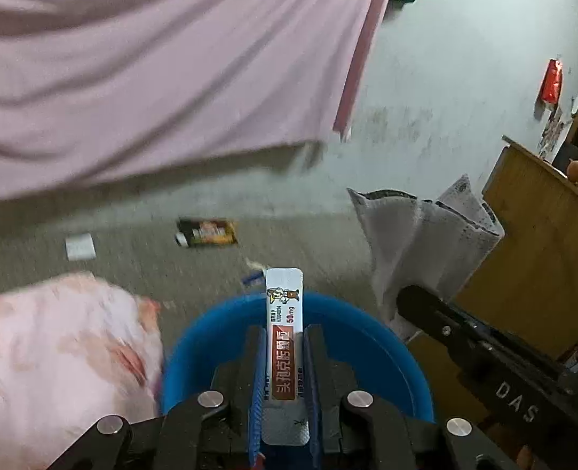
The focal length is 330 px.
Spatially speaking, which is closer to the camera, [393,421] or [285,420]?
[393,421]

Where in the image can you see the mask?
(428, 233)

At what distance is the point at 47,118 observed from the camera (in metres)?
0.654

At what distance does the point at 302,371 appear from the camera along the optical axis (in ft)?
0.355

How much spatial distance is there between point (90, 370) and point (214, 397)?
0.192m

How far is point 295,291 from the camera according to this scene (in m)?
0.131

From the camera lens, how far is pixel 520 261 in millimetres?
554

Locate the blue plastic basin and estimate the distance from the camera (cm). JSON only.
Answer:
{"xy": [194, 368], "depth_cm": 30.1}

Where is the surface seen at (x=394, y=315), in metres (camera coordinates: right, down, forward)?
(0.061, 0.046, 0.179)

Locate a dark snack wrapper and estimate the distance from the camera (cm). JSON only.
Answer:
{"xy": [207, 230], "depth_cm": 117.4}

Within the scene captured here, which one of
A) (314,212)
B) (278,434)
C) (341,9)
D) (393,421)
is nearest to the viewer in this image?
(393,421)

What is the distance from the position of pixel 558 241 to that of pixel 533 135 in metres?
2.260

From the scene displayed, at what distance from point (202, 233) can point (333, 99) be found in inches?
25.88

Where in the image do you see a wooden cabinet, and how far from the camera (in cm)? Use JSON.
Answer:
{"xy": [551, 255], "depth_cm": 48.6}

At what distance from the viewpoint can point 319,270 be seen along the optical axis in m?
1.184

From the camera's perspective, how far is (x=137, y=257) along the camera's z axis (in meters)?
0.971

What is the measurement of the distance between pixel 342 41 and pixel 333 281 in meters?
0.826

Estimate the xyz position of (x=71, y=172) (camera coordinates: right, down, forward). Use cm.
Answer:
(-60.0, -18.1, 75.5)

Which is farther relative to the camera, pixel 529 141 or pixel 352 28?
pixel 529 141

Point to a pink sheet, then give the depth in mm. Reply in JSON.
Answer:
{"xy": [92, 52], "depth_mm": 637}

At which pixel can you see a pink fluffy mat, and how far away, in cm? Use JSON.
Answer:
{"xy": [12, 352], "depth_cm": 18.0}

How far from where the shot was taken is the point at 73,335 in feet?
0.713

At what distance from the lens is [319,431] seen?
0.070m
